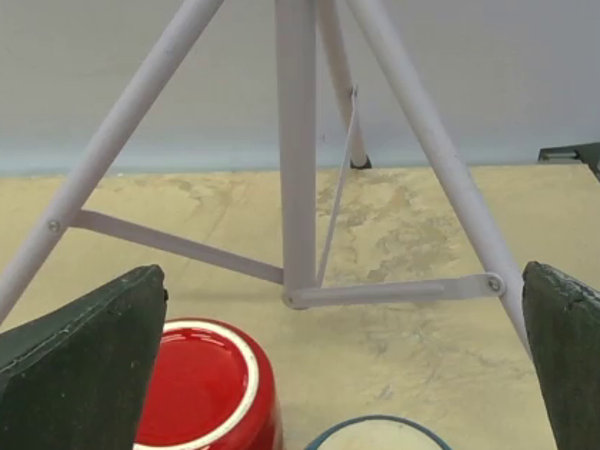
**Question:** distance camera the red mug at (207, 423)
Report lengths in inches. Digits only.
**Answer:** 9.9

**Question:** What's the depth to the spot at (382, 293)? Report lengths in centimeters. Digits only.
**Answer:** 31.2

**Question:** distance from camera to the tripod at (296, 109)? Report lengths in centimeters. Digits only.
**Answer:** 30.1

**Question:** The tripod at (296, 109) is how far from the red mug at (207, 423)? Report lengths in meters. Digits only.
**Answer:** 0.148

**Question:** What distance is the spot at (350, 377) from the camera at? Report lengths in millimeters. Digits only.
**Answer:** 369

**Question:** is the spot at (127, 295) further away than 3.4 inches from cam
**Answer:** Yes.

